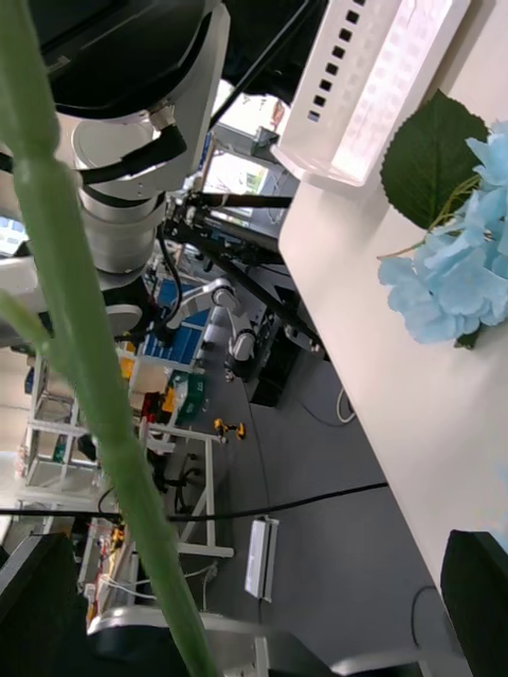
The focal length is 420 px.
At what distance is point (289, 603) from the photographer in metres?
2.056

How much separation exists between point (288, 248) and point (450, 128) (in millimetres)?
600

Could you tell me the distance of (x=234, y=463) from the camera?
3284 millimetres

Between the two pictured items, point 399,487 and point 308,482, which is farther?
point 308,482

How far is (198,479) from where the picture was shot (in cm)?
389.0

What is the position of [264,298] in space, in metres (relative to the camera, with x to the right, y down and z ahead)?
(0.053, -0.143, 1.447)

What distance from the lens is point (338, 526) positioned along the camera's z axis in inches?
71.73

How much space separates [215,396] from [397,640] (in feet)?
10.240

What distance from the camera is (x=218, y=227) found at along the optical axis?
119.3cm

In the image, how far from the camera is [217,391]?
14.235 ft

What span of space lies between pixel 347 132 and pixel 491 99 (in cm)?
34.1

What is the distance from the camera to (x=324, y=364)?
89.05 inches

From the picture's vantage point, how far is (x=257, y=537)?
92.46 inches

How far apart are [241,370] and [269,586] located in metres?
1.290

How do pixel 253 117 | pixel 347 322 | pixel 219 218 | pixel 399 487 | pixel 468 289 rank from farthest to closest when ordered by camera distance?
pixel 253 117
pixel 219 218
pixel 347 322
pixel 399 487
pixel 468 289

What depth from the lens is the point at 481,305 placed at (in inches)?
11.59

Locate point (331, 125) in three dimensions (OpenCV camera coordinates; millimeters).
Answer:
(148, -383, 737)

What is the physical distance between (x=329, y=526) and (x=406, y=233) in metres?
1.700

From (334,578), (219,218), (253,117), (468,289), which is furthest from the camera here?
(253,117)

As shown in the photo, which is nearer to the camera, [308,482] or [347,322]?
[347,322]

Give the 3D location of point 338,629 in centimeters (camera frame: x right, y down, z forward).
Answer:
(36.3, 117.8, 166.9)

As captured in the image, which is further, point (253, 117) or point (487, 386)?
point (253, 117)

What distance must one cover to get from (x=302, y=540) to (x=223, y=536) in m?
1.248
